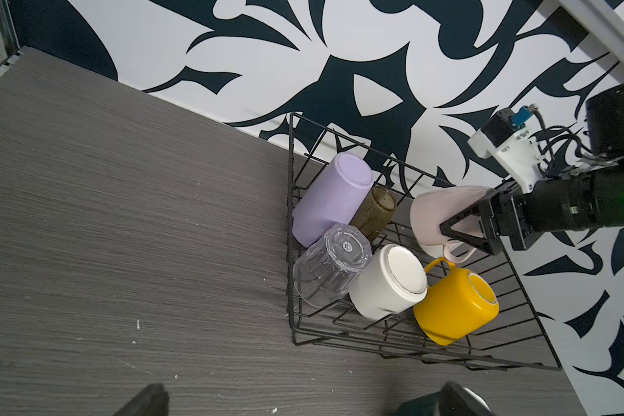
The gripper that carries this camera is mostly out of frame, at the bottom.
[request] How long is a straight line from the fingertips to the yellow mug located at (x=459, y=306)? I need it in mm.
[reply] 384 millimeters
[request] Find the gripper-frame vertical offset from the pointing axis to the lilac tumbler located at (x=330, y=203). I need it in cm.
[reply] 3.9 centimeters down
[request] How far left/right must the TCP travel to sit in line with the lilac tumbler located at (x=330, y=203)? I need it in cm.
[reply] 4.5 centimeters to the right
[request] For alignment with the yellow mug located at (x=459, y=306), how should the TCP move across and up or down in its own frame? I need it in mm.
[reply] 231 millimeters to the right and 171 millimeters down
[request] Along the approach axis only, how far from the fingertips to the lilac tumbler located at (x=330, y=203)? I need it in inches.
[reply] 11.6 inches
